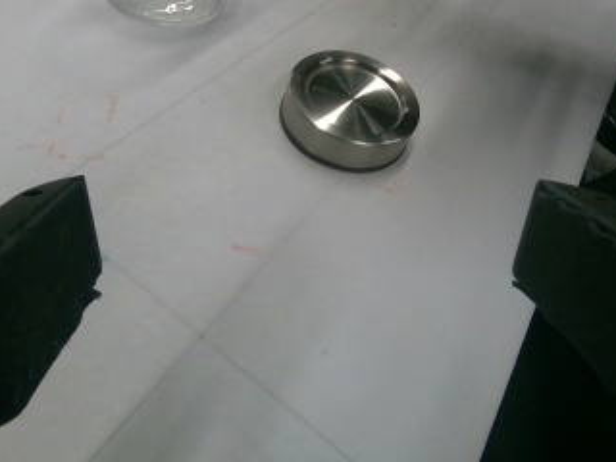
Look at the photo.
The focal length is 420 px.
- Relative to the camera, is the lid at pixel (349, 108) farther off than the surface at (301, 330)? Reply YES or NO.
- YES
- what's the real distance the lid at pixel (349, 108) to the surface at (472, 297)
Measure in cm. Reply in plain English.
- The lid at pixel (349, 108) and the surface at (472, 297) sit about 11.0 cm from each other.
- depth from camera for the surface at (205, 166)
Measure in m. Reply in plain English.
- From where the picture was taken, the surface at (205, 166) is about 0.197 m away.
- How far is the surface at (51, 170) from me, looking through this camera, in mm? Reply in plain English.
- In this image, the depth of the surface at (51, 170) is roughly 175 mm.
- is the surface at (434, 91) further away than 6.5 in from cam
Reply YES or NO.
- YES
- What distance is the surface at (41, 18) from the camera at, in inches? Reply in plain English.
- The surface at (41, 18) lies at roughly 8.8 in from the camera.
